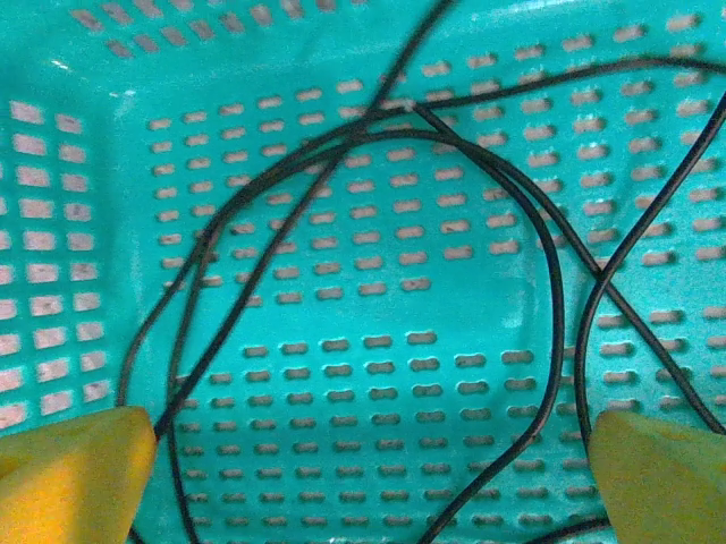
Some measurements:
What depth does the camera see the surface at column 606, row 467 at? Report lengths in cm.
roughly 8.7 cm

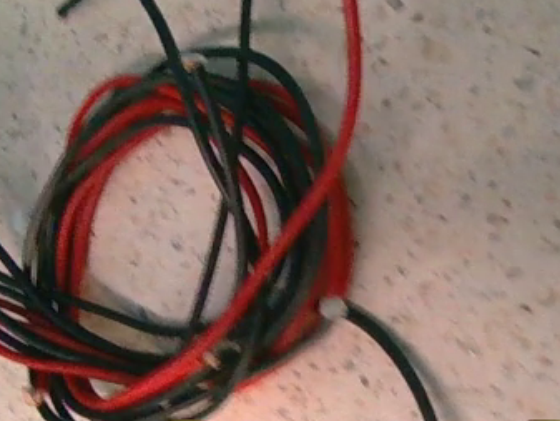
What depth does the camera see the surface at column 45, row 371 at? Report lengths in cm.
roughly 21.0 cm

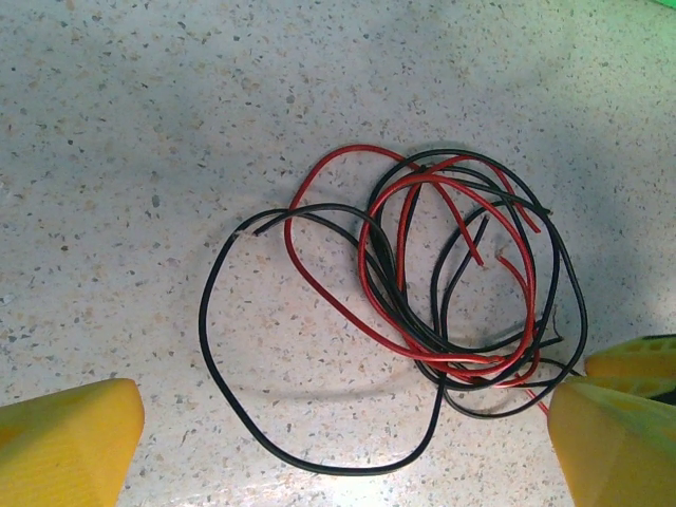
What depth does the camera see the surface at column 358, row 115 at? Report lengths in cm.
roughly 22.7 cm

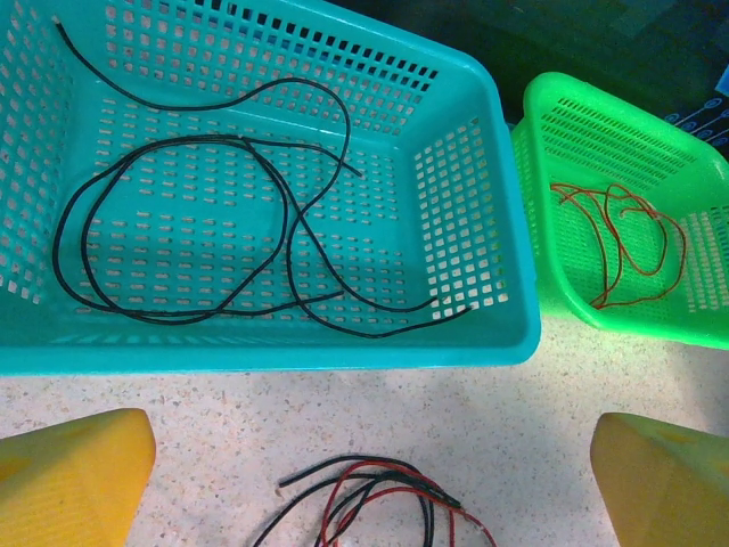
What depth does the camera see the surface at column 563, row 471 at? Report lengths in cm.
roughly 42.6 cm

